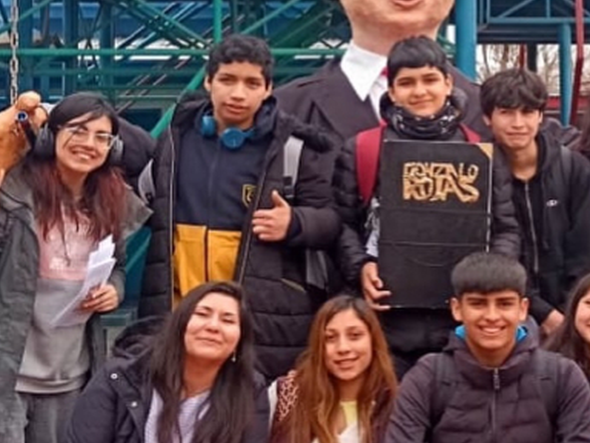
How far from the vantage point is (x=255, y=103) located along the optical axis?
3.91m

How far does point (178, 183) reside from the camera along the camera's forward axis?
13.1 feet

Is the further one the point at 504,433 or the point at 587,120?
the point at 587,120

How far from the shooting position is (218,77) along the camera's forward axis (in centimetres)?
388

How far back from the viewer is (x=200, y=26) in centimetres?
1340

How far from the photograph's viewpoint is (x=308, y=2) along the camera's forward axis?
1202 centimetres

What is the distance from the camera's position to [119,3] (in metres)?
10.5

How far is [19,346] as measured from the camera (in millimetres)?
3861

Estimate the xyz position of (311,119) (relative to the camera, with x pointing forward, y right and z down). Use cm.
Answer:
(424, 5, -32)

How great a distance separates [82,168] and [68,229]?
202 mm

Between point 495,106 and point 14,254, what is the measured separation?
1.45 meters

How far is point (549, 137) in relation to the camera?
402cm

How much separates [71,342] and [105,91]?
22.4 ft

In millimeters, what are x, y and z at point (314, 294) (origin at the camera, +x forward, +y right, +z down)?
(4008, 58, 220)

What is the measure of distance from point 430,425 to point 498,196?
0.72m

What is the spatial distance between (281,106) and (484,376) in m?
1.19

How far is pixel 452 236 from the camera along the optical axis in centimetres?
377

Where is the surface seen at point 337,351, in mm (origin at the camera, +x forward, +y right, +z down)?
(3636, 116, 355)

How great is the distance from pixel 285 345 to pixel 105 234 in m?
0.62
